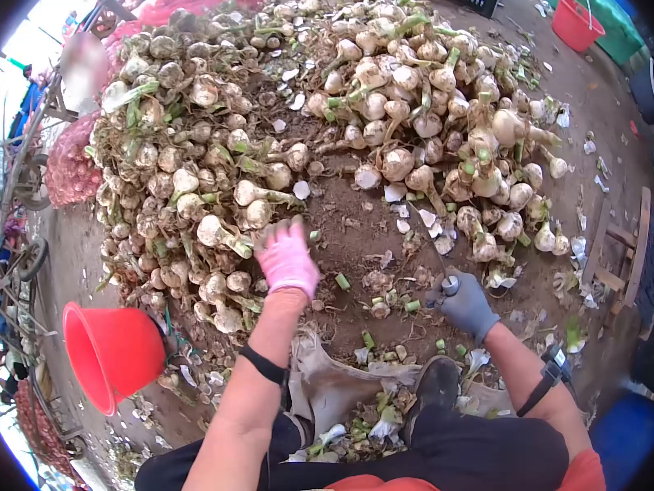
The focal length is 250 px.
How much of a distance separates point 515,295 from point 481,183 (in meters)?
0.266

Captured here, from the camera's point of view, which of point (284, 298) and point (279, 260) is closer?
point (284, 298)

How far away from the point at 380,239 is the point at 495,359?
12.00 inches

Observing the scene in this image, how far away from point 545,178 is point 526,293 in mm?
283

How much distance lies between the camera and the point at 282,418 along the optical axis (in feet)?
1.369

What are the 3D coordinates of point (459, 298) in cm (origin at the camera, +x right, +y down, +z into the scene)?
(19.2, 7.7, 32.3)

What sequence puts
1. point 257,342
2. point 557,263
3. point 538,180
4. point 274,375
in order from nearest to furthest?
point 274,375
point 257,342
point 538,180
point 557,263

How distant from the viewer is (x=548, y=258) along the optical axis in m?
0.408

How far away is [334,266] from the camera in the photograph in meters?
0.495

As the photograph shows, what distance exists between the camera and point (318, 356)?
1.390ft

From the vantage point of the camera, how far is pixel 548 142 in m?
0.244

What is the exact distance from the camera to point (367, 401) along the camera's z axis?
0.452m

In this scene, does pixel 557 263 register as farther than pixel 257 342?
Yes

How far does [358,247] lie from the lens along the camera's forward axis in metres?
0.488

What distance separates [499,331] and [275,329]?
303 mm

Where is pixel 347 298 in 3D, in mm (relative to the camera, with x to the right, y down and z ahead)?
(41, 105, 490)

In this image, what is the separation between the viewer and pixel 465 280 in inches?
13.03

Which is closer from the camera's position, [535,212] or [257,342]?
[257,342]

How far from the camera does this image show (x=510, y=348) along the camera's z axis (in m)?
0.245

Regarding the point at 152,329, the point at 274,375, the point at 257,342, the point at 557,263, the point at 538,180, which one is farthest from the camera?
the point at 152,329

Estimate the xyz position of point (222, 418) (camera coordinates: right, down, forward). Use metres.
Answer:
(-0.120, 0.198, 0.218)

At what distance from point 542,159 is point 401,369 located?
0.587 m

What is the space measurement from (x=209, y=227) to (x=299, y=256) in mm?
194
